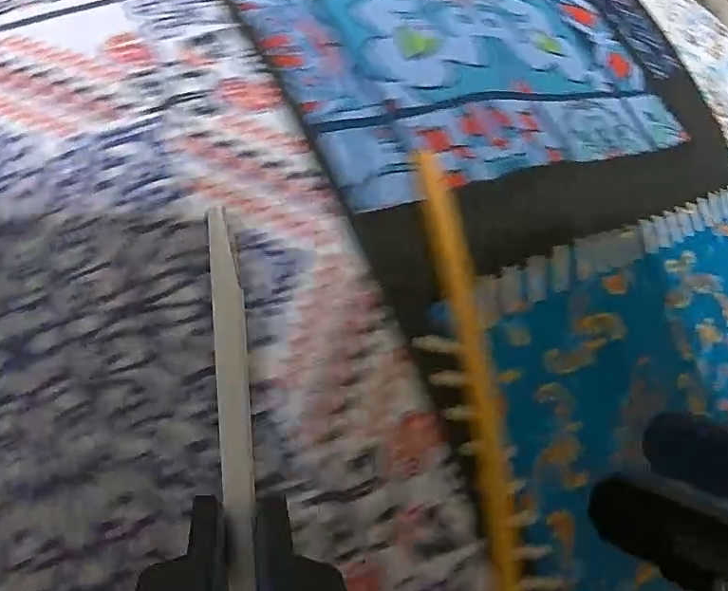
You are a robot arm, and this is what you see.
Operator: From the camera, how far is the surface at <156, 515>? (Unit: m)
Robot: around 0.115 m
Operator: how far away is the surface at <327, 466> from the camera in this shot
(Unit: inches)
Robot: around 5.2 in
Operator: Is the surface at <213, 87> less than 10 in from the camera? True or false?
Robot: true
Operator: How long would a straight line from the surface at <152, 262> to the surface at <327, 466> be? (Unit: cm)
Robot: around 6.5 cm
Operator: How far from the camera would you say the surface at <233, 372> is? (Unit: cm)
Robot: around 12.8 cm
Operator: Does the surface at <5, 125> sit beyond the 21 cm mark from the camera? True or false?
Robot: false
